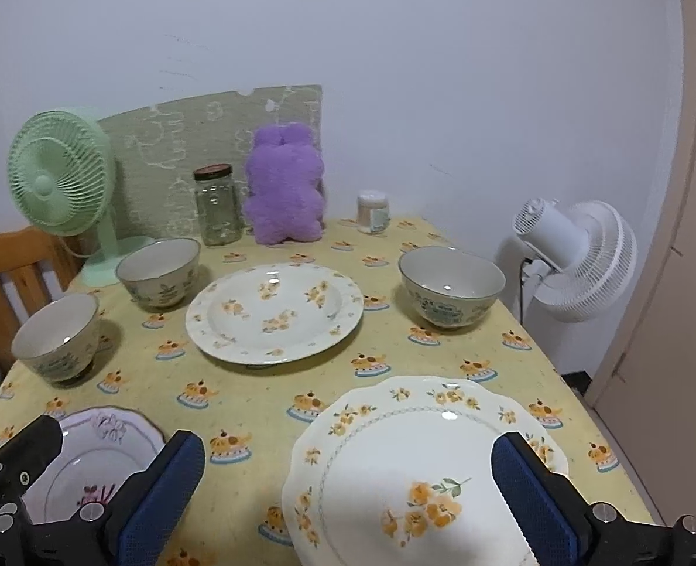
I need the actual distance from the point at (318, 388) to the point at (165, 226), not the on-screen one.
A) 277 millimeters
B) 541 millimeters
B
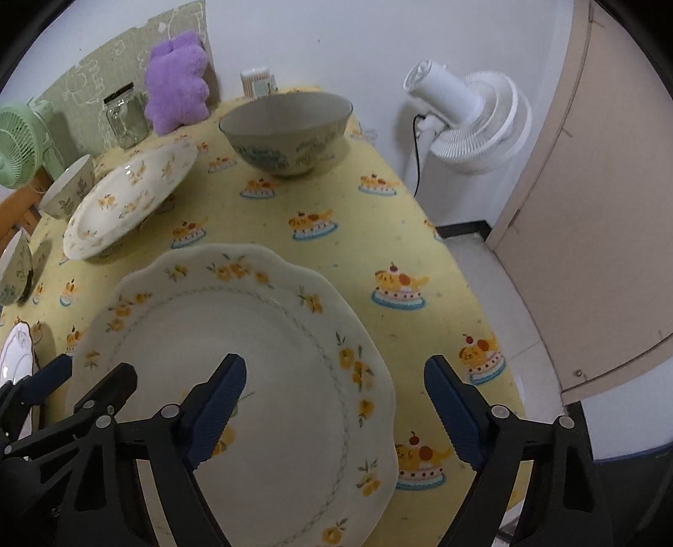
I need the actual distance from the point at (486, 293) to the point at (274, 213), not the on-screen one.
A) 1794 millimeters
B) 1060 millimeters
B
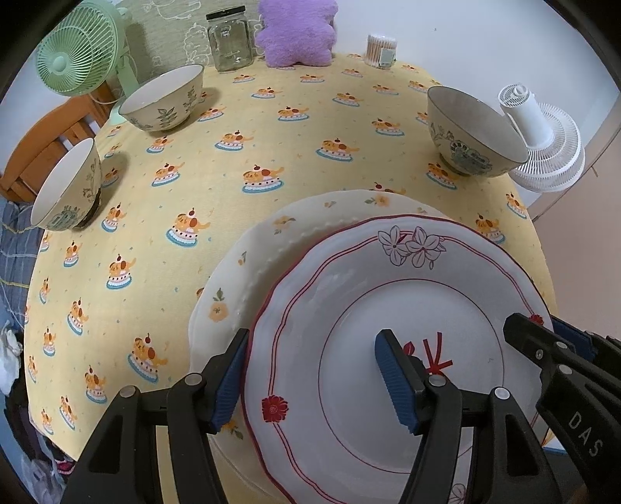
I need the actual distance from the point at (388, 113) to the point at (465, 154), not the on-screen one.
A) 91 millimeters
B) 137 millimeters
B
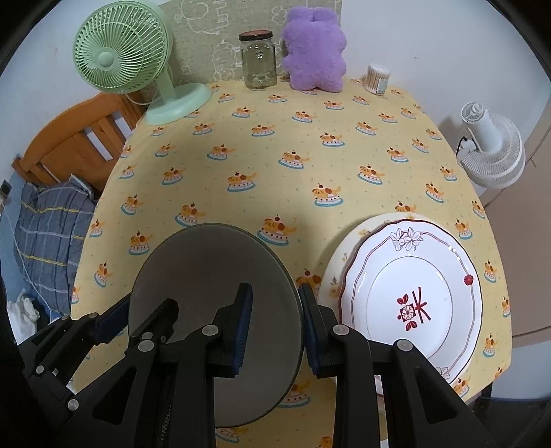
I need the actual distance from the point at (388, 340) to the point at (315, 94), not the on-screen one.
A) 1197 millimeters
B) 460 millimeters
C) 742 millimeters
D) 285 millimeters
B
